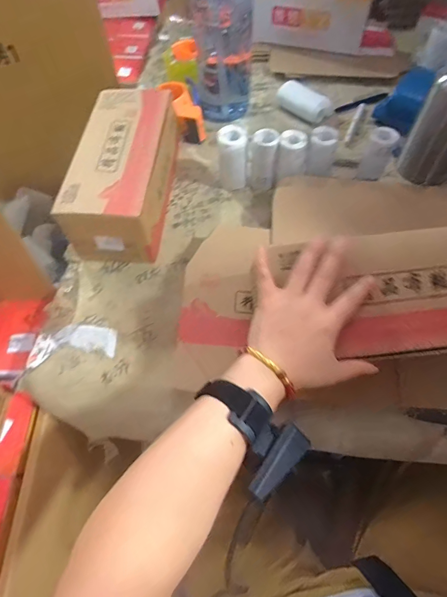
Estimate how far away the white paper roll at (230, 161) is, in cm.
64.3
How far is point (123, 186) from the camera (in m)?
0.547
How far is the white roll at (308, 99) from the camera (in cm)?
74.4
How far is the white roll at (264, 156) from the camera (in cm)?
61.3
